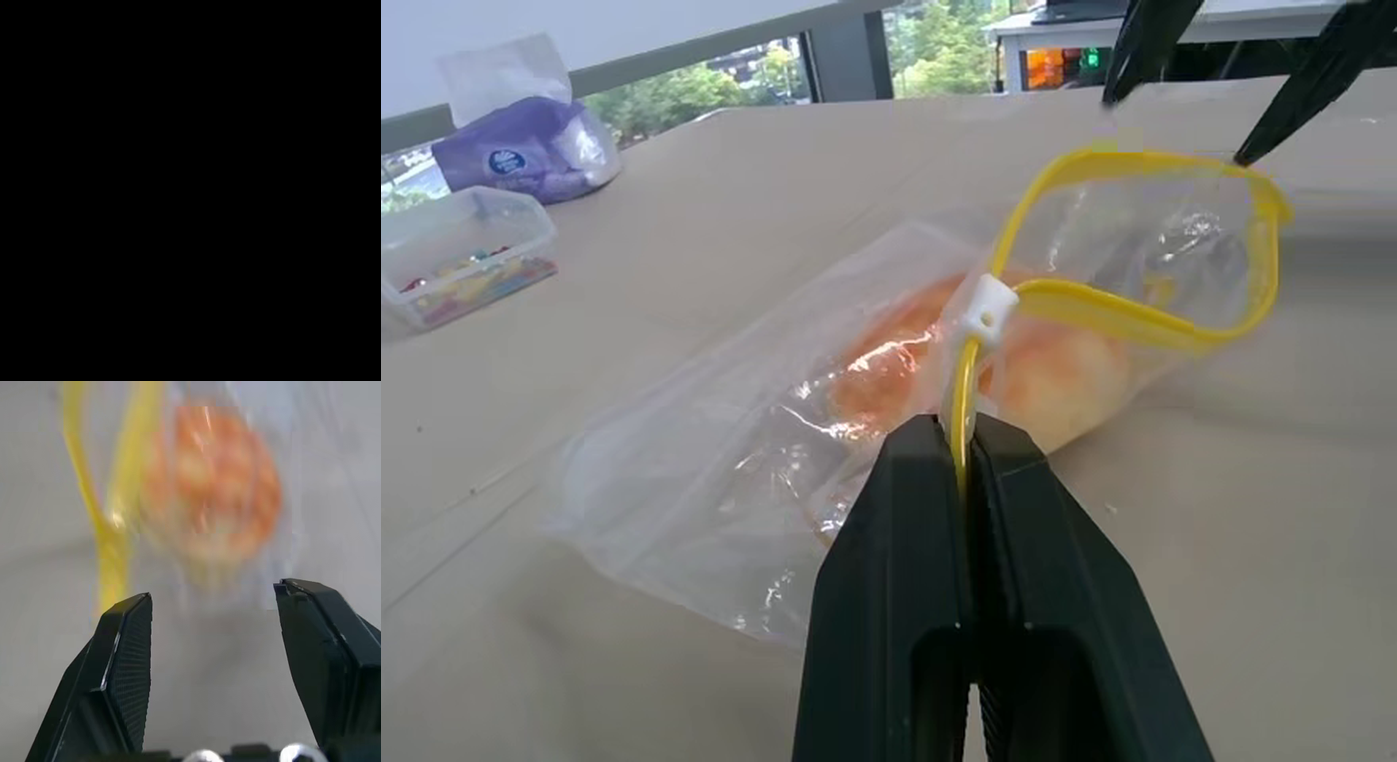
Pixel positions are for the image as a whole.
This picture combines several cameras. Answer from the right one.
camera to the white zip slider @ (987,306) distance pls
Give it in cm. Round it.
9 cm or so.

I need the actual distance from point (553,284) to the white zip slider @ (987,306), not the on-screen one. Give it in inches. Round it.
Looks like 15 in.

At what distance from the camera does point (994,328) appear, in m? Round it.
It's roughly 0.09 m from the lens.

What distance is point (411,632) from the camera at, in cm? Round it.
Approximately 18 cm.

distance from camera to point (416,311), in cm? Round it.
Around 34 cm.

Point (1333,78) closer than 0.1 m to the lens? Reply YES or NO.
NO

